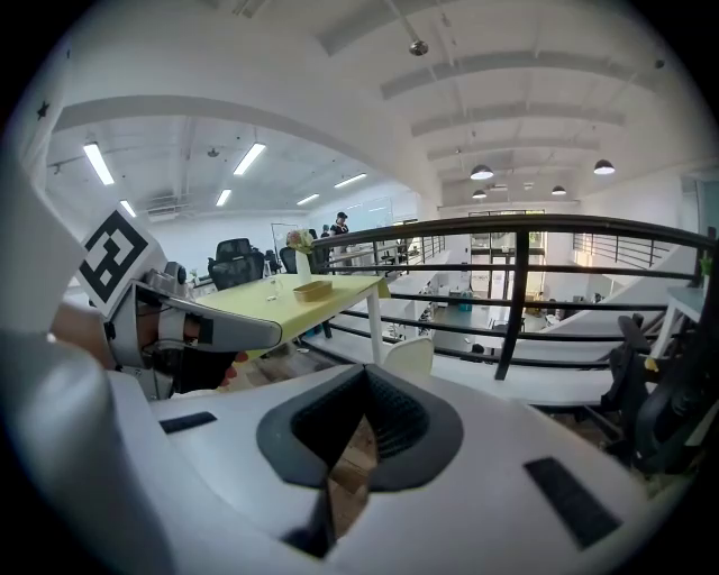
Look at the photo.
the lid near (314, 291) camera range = 65 cm
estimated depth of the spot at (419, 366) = 57 cm
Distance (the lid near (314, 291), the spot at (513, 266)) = 89 cm
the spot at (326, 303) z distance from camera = 61 cm
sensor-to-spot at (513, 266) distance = 62 cm
